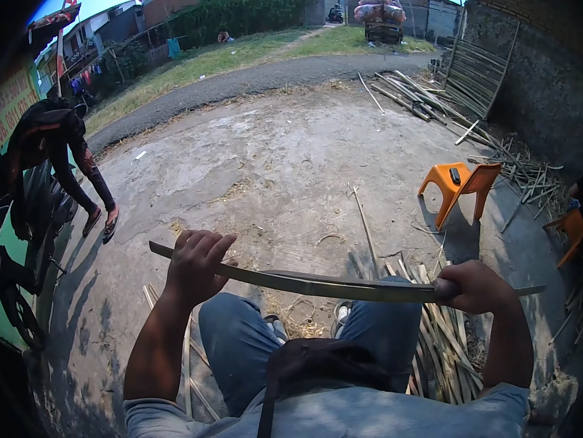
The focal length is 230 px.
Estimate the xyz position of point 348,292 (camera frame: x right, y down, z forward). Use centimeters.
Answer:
(8.5, 11.1, 31.8)

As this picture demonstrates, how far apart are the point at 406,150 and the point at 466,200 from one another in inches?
21.59

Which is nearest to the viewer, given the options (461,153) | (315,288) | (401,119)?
(315,288)

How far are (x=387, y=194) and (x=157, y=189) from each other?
55.81 inches

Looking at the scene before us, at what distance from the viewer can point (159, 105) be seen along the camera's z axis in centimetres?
204.6

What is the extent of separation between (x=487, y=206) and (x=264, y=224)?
1.356 metres

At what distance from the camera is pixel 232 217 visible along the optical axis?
1.109 m

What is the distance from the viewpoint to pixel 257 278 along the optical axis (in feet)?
1.094

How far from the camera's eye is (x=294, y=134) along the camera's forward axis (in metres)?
1.524

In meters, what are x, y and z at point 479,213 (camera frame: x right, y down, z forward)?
(1.063, -0.040, 0.946)

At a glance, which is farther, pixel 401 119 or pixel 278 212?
pixel 401 119

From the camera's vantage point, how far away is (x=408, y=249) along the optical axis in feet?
3.070

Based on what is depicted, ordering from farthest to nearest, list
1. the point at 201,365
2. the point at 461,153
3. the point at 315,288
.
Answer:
the point at 461,153
the point at 201,365
the point at 315,288

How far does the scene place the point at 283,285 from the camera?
32.7 cm

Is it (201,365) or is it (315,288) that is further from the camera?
(201,365)

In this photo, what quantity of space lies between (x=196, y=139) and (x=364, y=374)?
1.856 meters

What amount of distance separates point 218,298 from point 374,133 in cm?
152.1

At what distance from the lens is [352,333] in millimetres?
446

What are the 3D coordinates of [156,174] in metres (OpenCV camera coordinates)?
(-0.976, -0.319, 1.385)

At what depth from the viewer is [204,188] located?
4.124 ft

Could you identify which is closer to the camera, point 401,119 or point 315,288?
point 315,288

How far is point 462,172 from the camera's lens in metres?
0.891

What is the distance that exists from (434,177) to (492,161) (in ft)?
3.536
